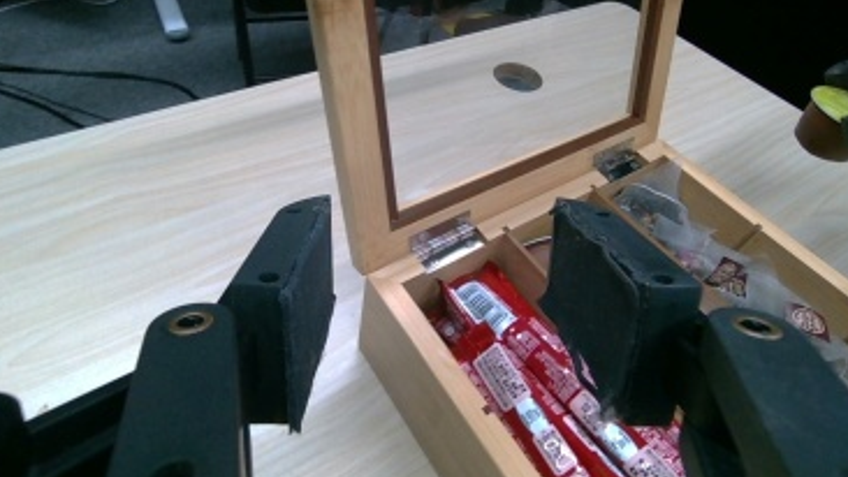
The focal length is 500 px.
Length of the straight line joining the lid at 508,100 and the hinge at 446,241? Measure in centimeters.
8.0

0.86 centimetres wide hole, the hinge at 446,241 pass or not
No.

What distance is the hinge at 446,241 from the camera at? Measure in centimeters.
25.6

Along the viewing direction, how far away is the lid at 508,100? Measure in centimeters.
25.9

